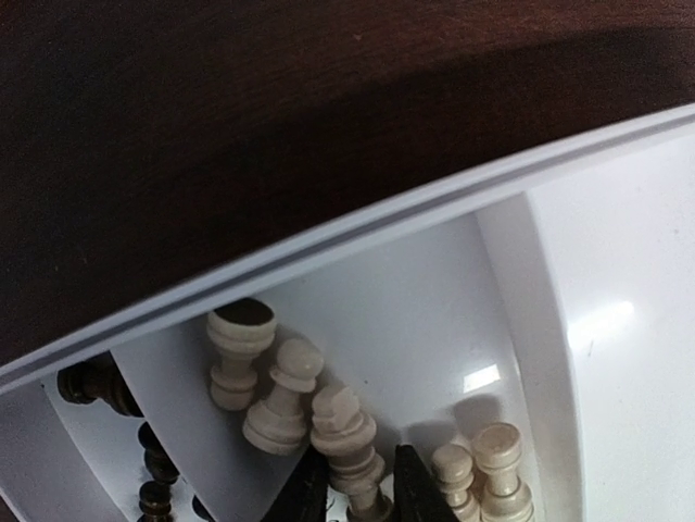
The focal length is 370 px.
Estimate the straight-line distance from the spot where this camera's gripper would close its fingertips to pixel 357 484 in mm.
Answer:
12

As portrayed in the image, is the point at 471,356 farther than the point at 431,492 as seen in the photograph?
Yes

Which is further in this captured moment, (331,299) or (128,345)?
(331,299)

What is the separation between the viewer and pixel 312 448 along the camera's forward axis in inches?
3.43

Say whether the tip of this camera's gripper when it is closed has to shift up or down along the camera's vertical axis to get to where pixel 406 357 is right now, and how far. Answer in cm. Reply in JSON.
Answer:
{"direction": "up", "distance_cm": 3.1}

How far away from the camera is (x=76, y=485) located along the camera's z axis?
9.1cm

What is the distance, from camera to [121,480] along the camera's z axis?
3.99 inches

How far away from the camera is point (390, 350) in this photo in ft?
0.295

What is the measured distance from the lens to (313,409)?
87 millimetres

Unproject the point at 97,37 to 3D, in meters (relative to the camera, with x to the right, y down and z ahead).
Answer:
(-0.084, -0.075, 0.080)

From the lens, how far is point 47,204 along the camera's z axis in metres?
0.089

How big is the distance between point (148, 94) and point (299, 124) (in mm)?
47

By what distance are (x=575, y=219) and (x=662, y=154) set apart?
4.0 cm

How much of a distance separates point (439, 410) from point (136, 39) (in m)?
0.139

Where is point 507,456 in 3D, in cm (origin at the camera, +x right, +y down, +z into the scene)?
(3.8, 4.7, 7.9)

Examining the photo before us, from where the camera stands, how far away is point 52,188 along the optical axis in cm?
8.8

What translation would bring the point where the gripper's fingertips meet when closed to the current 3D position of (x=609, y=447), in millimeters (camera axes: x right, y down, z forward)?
(85, 7, 2)

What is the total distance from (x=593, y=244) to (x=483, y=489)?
0.074 metres

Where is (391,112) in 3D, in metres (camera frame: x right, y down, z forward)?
(0.008, -0.039, 0.084)

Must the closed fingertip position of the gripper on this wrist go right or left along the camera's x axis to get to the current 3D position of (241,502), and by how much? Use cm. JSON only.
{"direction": "left", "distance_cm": 3.0}

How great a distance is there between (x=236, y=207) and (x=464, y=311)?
0.063 m

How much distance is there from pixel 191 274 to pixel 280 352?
0.108 feet

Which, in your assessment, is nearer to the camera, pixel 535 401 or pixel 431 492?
pixel 431 492

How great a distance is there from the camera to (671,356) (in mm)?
89

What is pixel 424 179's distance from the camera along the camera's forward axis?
86 millimetres
